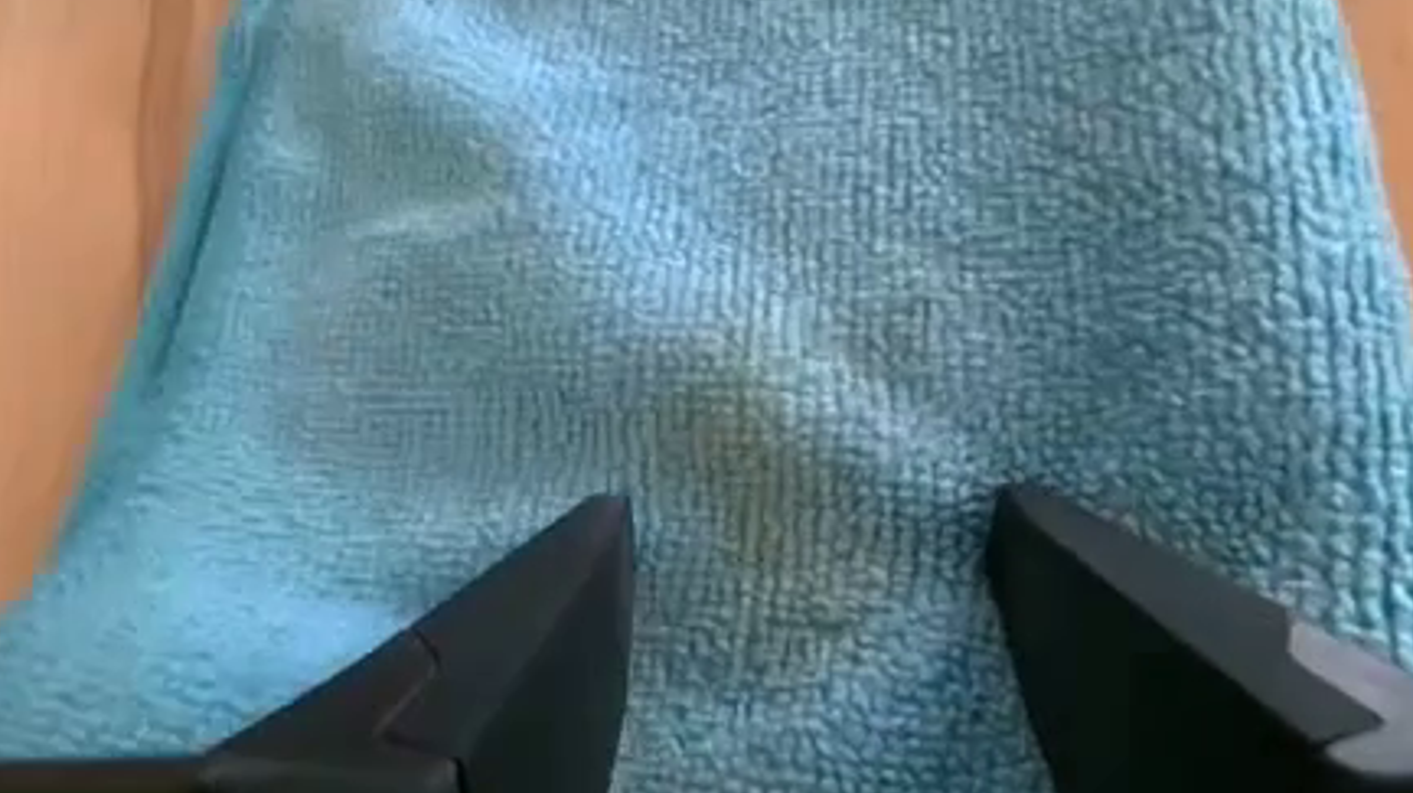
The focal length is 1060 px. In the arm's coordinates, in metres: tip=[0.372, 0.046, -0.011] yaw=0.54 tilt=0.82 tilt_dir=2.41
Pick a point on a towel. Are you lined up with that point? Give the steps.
Towel: pixel (788, 194)
Going straight down, the gripper lands at: (830, 535)
Offset right in the picture ≈ -0.004 m
Offset up in the picture ≈ 0.042 m
Picture right, in the arm's axes = (cos(yaw), sin(yaw)) = (cos(0.54), sin(0.54)) = (0.858, 0.514)
Picture up, in the arm's axes = (-sin(yaw), cos(yaw)) = (-0.514, 0.858)
Move = offset right * picture right + offset up * picture up = -0.004 * (0.858, 0.514) + 0.042 * (-0.514, 0.858) = (-0.025, 0.034) m
New position = tip + move = (0.372, 0.046) + (-0.025, 0.034) = (0.347, 0.080) m
Length of the move = sqrt((-0.025)^2 + 0.034^2) = 0.042 m
Lined up (within 0.02 m)? 0.042 >= 0.02, so no
